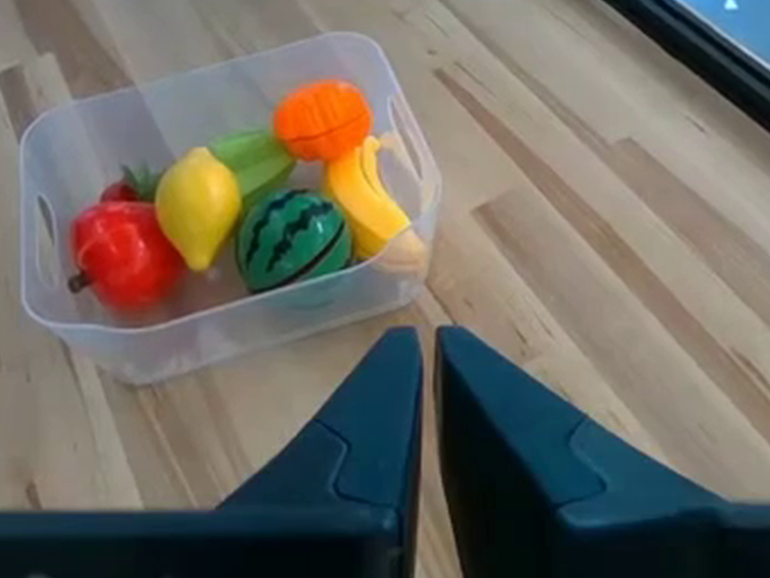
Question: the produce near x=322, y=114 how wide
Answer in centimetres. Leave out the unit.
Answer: 5.0

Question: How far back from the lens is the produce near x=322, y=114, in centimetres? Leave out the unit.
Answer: 39.9

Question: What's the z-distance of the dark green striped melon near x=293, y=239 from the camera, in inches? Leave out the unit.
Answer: 14.4

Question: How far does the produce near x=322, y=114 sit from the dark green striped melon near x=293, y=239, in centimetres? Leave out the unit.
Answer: 7.6

